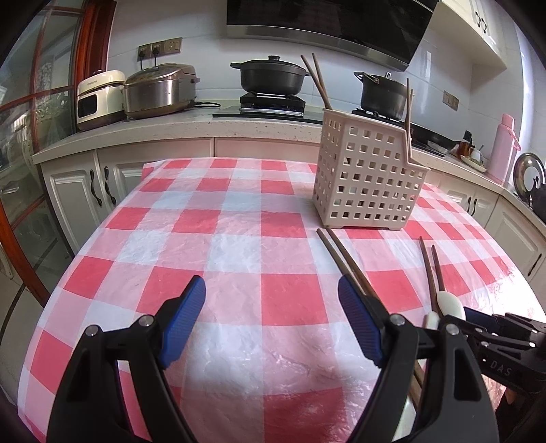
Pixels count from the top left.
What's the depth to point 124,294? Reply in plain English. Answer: It's about 15.5 cm away.
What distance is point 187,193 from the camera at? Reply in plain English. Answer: About 32.3 cm from the camera.
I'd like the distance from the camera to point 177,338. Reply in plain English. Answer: Looks like 7.4 cm.
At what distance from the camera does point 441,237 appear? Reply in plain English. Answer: About 28.0 cm from the camera.
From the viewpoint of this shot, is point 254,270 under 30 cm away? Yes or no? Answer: yes
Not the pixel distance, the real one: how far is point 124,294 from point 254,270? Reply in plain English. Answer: About 13.3 cm.
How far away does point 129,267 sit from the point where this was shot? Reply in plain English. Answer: 18.3 cm.
